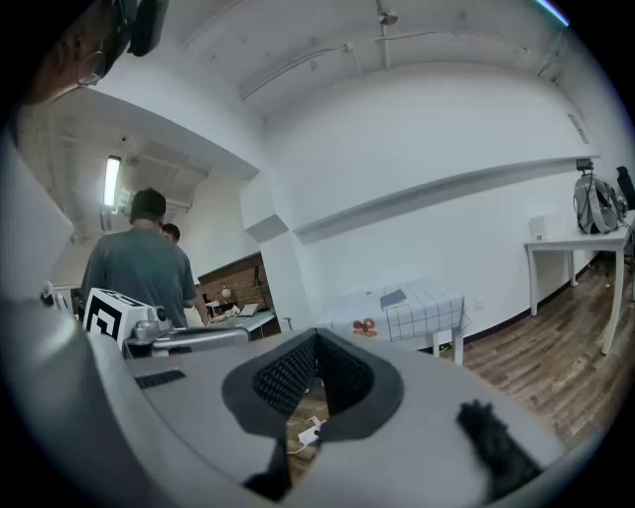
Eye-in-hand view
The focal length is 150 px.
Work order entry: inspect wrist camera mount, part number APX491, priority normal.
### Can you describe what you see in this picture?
A fisheye view of a white-walled room shows a grey device with a dark-rimmed opening in the foreground, people standing at the left, a table with a checked cover by the wall, and a backpack on a white table at the right.

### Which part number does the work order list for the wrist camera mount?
The work order lists part number APX491.

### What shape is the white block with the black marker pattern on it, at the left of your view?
Cube

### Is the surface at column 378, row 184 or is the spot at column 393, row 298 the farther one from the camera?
the surface at column 378, row 184

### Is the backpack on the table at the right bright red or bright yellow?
Grey

